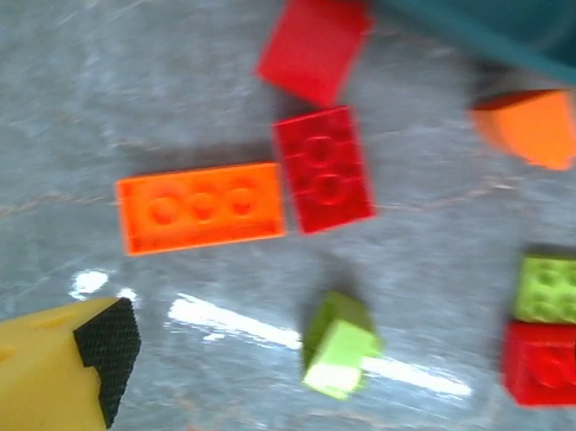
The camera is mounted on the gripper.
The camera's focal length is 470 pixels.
Suppose the image is rotated 180 degrees. Which of the long orange brick at (199, 206) or the small green brick at (339, 346) would end up nearer the bottom edge? Return JSON.
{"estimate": "the long orange brick"}
To grab the long orange brick at (199, 206) from the side while staying clear of the small green brick at (339, 346), approach from its left or right side, camera's view? Return JSON.
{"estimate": "left"}
If the long orange brick at (199, 206) is towed to the right on screen, is it being pulled toward the red brick at (322, 168)? Return JSON.
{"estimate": "yes"}
